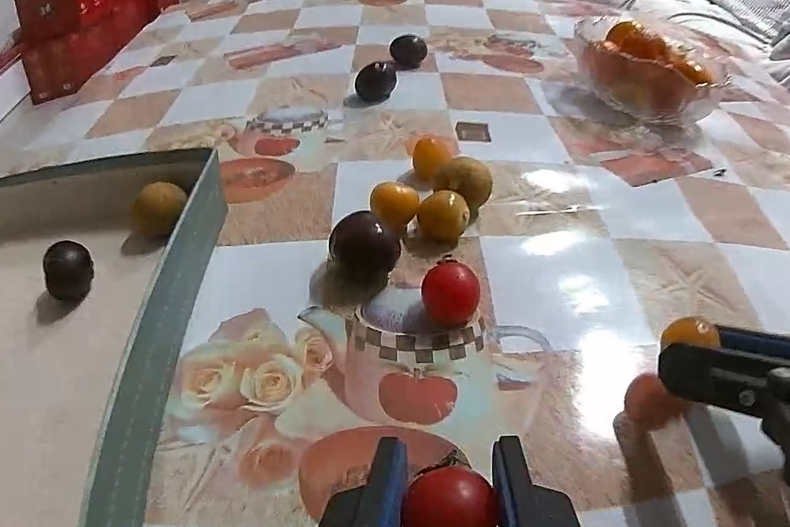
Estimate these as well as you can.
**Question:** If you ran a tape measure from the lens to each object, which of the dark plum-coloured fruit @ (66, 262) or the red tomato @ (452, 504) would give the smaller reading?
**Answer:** the red tomato

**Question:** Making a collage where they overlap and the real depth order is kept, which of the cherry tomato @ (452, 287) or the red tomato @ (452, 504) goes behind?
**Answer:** the cherry tomato

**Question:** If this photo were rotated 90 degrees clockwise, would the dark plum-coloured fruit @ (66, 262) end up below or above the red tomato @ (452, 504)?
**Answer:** above

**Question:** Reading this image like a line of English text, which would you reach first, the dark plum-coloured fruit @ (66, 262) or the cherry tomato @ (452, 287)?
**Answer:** the dark plum-coloured fruit

